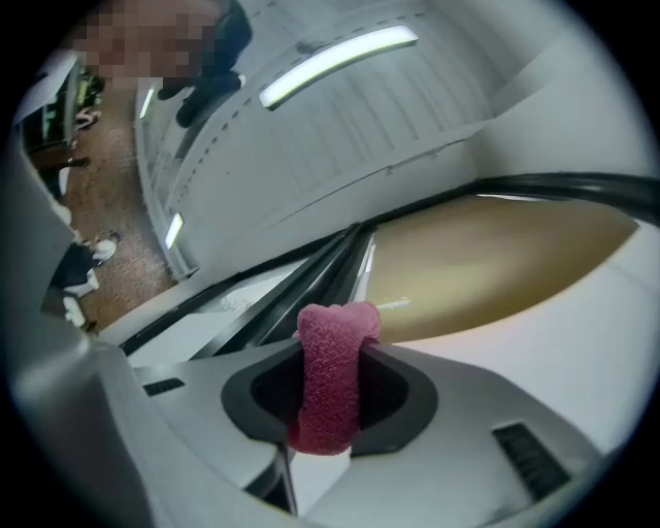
Find which of the spot at (333, 140) and the spot at (277, 174) lies farther from the camera.
Options: the spot at (333, 140) | the spot at (277, 174)
the spot at (277, 174)
For this image, is the camera closer to the spot at (334, 113) or not, when compared with the spot at (236, 144)?
Options: No | Yes
Yes
Distance of the spot at (278, 146) from the lens?
Options: 0.9 ft | 2.5 ft | 1.5 ft | 4.2 ft
4.2 ft
which is nearer, the spot at (198, 254) or the spot at (324, 183)
Options: the spot at (324, 183) | the spot at (198, 254)
the spot at (324, 183)
Roughly how far is the spot at (198, 254) from the spot at (334, 113) in the actual scene?
Options: 14.9 ft | 22.0 ft | 10.1 ft | 6.9 ft
10.1 ft
If you measured straight from the spot at (277, 174) to the spot at (333, 140) with a ruler, what would you get?
Options: 6.1 ft | 2.1 ft | 10.5 ft | 3.5 ft
2.1 ft
